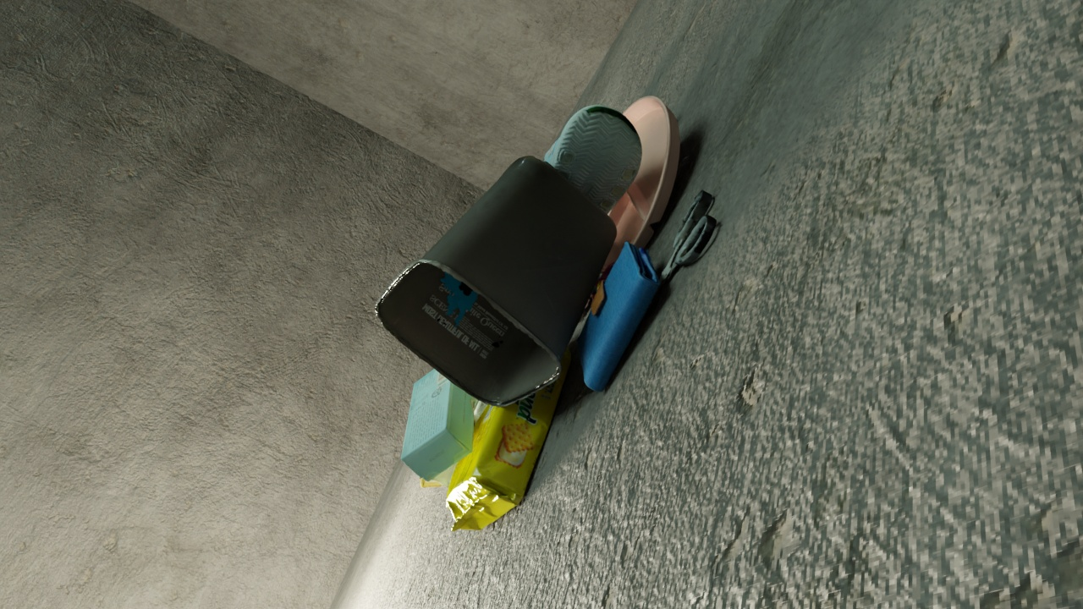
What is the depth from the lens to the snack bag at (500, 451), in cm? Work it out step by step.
Edge pixels: (569, 351), (453, 530)
Real span parallel to the image plane ≈ 27.1 cm
Span in the image = sqrt((569 - 453)^2 + (530 - 351)^2) = 213 px
Focal length ≈ 780 px
Distance from the camera = focal length * real span / span in the image = 780 * 27.1 / 213 = 99.2 cm
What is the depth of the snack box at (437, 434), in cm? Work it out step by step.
Edge pixels: (444, 376), (424, 481)
Real span parallel to the image plane ≈ 13.8 cm
Span in the image = sqrt((444 - 424)^2 + (481 - 376)^2) = 107 px
Distance from the camera = focal length * real span / span in the image = 780 * 13.8 / 107 = 100.6 cm
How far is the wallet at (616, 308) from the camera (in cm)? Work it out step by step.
Edge pixels: (649, 256), (583, 381)
Real span parallel to the image plane ≈ 14.5 cm
Span in the image = sqrt((649 - 583)^2 + (381 - 256)^2) = 141 px
Distance from the camera = focal length * real span / span in the image = 780 * 14.5 / 141 = 80.2 cm
